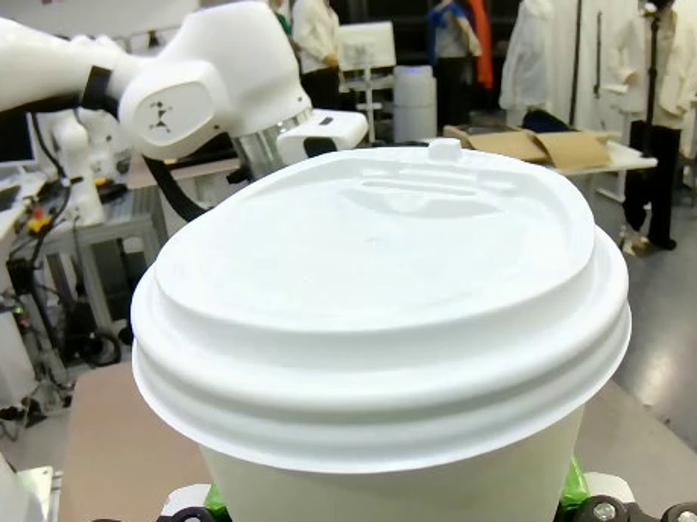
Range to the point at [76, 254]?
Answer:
6.6 feet
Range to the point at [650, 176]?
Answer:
10.1 feet
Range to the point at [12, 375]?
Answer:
6.7 feet
